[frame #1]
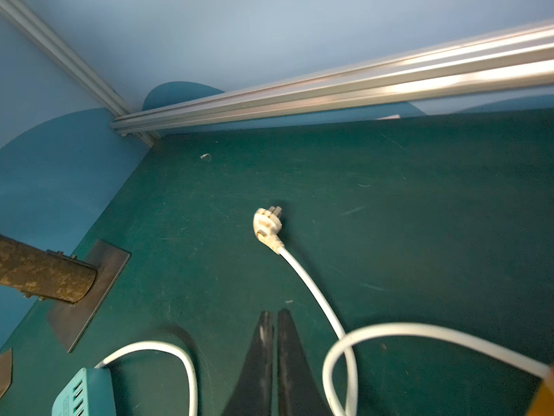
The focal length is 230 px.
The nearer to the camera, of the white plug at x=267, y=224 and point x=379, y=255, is point x=379, y=255.
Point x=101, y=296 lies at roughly 0.38 m from the camera.
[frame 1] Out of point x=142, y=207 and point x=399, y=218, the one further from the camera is point x=142, y=207.
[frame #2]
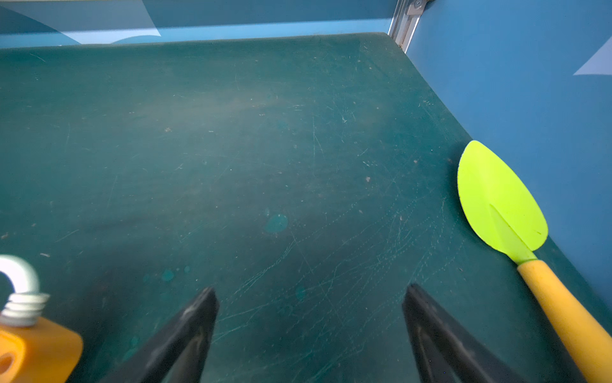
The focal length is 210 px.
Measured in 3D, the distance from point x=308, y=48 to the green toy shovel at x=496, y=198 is 0.33 m.
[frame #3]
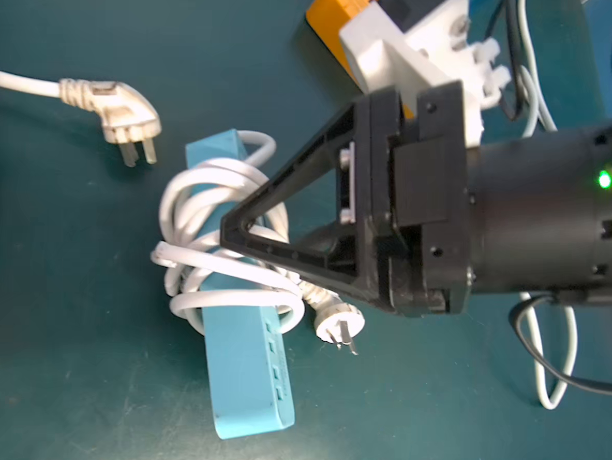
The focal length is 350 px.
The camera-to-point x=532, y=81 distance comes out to 0.51 m.
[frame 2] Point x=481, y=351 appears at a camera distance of 0.06 m.
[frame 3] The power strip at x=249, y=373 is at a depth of 0.14 m.
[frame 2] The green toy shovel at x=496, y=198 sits 0.21 m from the camera.
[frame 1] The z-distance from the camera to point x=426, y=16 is 0.22 m.
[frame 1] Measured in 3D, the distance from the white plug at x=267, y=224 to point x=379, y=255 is 0.12 m.
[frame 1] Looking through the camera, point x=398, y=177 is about 0.26 m away.
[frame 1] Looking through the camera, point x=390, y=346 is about 0.19 m away.
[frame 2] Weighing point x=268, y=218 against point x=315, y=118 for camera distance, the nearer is point x=268, y=218.
